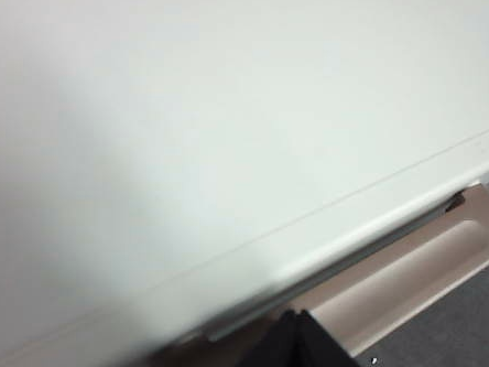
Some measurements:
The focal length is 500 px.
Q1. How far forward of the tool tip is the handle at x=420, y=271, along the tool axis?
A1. Around 1.5 inches forward.

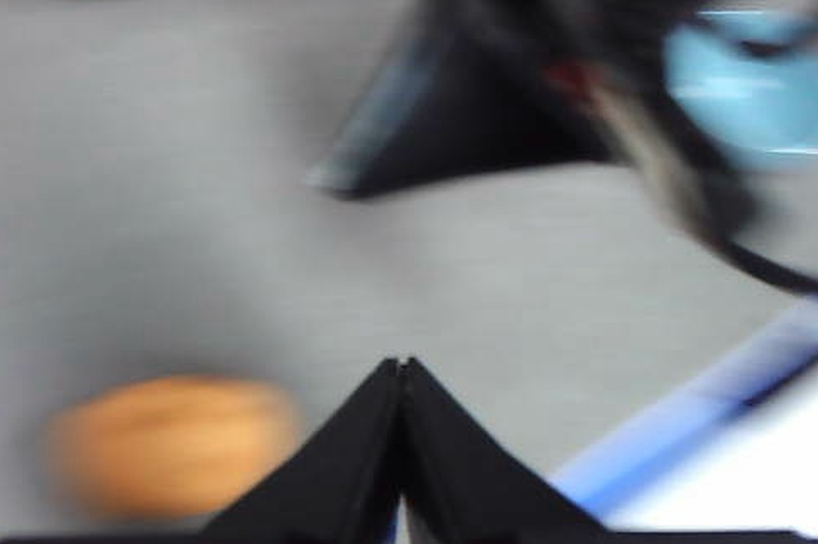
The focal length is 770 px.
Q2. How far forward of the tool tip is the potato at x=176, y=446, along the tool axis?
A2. Around 7.5 inches forward.

